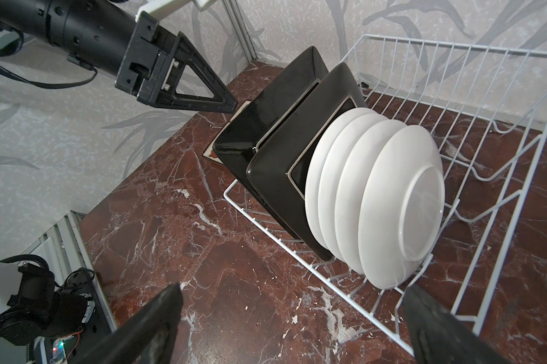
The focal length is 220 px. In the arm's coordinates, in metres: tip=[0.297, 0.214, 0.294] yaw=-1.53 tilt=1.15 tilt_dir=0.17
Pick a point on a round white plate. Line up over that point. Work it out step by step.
Round white plate: pixel (366, 150)
Going straight down, the gripper lands at: (343, 335)
Offset right in the image: about 0.065 m
Offset up in the image: about 0.150 m
Image right, in the arm's axes = (cos(yaw), sin(yaw)) = (cos(-1.53), sin(-1.53)) = (0.041, -0.999)
Image up, in the arm's axes = (-sin(yaw), cos(yaw)) = (0.999, 0.041)
Move = offset right * image right + offset up * image up = 0.065 * (0.041, -0.999) + 0.150 * (0.999, 0.041) = (0.153, -0.059) m
Target = tip + move = (0.297, 0.214) + (0.153, -0.059) = (0.450, 0.155) m
Length of the move = sqrt(0.153^2 + (-0.059)^2) = 0.164 m
Lined up before the move (within 0.02 m)? 0.164 >= 0.02, so no
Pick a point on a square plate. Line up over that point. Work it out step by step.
Square plate: pixel (278, 166)
Going straight down, the gripper lands at: (343, 335)
Offset right in the image: about -0.034 m
Offset up in the image: about 0.139 m
Image right, in the arm's axes = (cos(yaw), sin(yaw)) = (cos(-1.53), sin(-1.53)) = (0.041, -0.999)
Image up, in the arm's axes = (-sin(yaw), cos(yaw)) = (0.999, 0.041)
Move = offset right * image right + offset up * image up = -0.034 * (0.041, -0.999) + 0.139 * (0.999, 0.041) = (0.137, 0.040) m
Target = tip + move = (0.297, 0.214) + (0.137, 0.040) = (0.434, 0.254) m
Length of the move = sqrt(0.137^2 + 0.040^2) = 0.143 m
Lined up before the move (within 0.02 m)? 0.143 >= 0.02, so no
